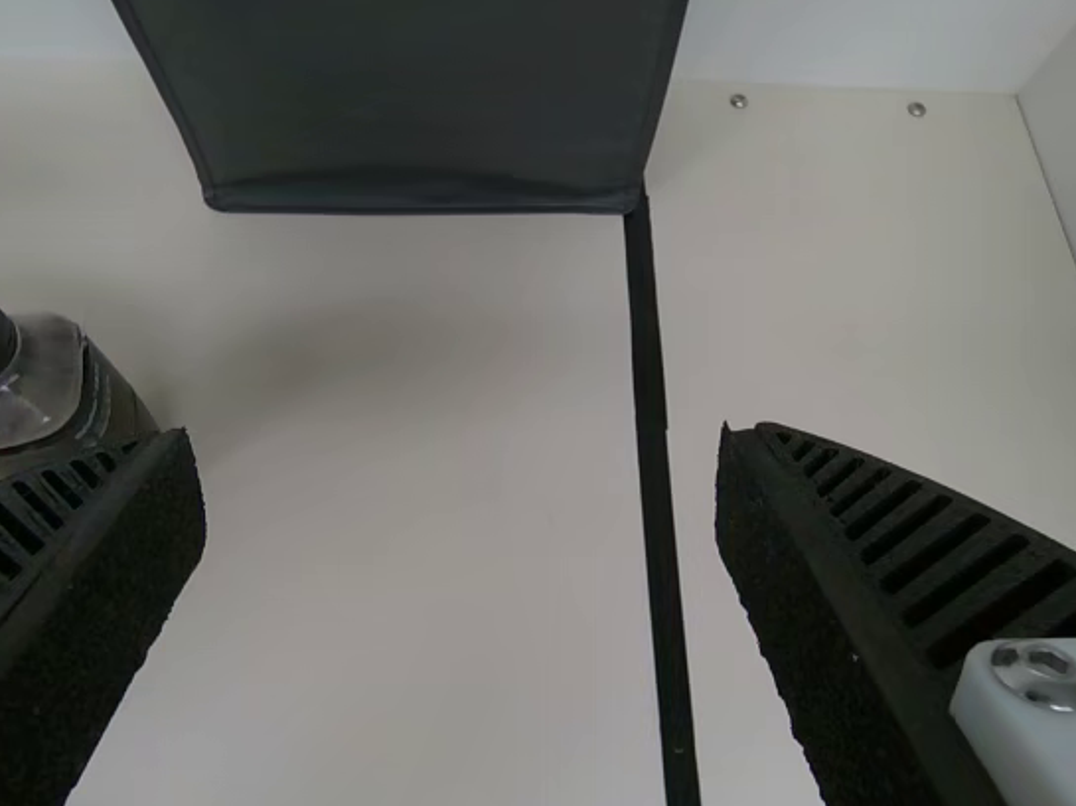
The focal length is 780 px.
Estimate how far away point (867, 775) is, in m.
0.071
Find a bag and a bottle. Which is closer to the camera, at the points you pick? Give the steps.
Bag: at (344, 68), depth ≈ 41.5 cm
Bottle: at (24, 394), depth ≈ 32.4 cm
Depths: 32.4 < 41.5
Closer: bottle
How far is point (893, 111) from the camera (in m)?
0.594
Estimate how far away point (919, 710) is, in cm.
6.5
